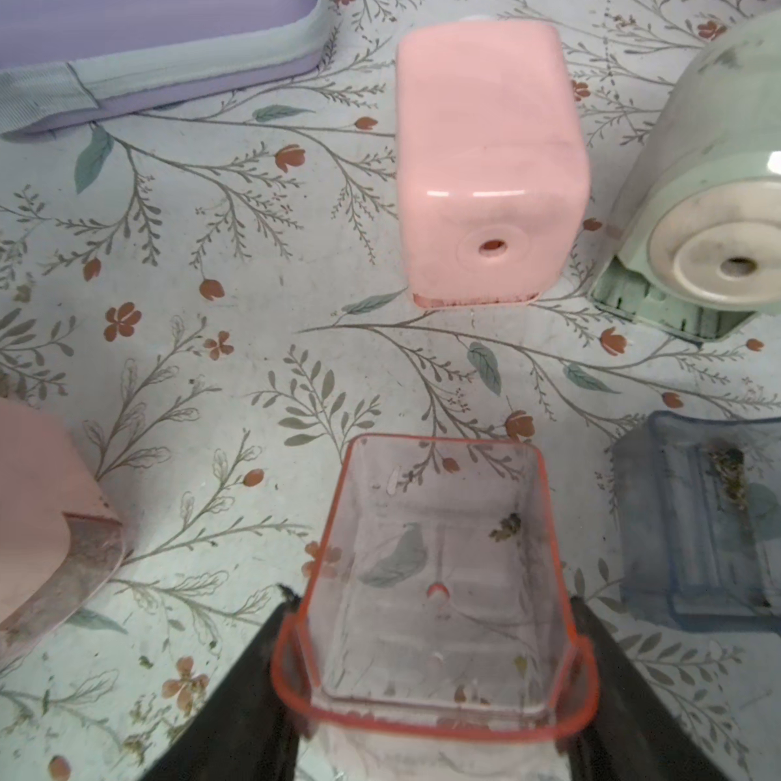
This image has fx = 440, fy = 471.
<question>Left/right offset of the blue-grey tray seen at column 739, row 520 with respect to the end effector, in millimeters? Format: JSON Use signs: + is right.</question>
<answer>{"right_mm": 112}</answer>
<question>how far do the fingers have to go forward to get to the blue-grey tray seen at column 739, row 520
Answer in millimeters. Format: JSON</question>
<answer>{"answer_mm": 61}</answer>
